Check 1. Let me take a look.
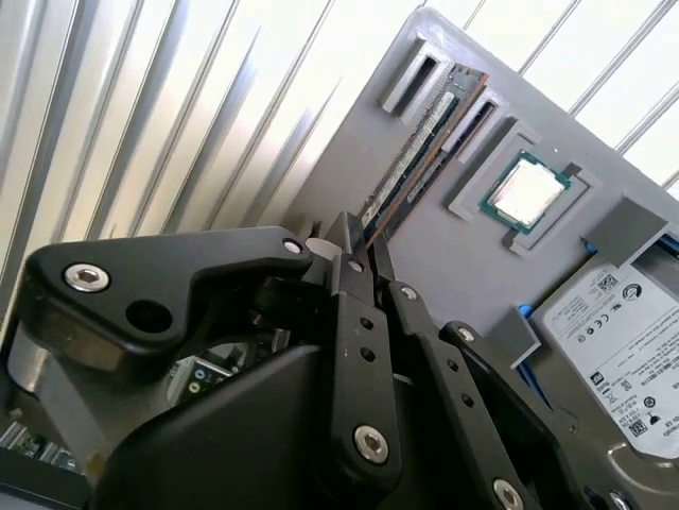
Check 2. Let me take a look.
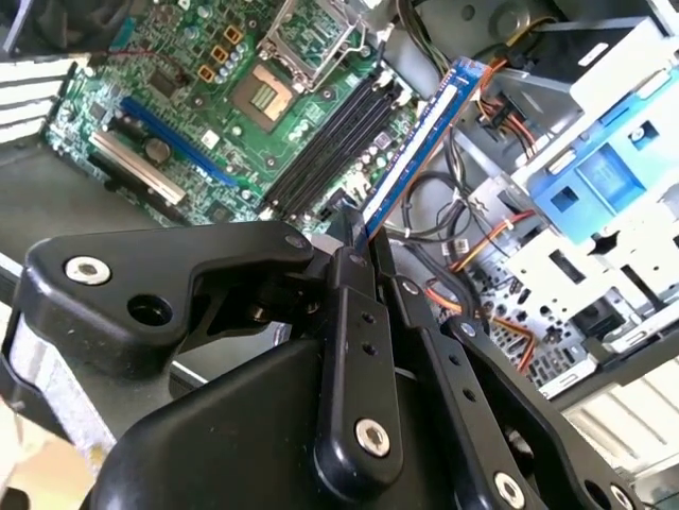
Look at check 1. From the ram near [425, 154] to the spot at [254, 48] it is 129 millimetres.
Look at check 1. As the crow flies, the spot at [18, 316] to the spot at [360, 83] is 192 millimetres.
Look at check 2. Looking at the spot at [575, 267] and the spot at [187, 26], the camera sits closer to the spot at [575, 267].
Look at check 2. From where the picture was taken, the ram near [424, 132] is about 139 millimetres away.
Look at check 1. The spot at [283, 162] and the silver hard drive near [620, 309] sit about 200 millimetres from each other.
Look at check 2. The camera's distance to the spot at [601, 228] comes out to 219 millimetres.
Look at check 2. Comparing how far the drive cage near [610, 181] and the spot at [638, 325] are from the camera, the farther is the spot at [638, 325].
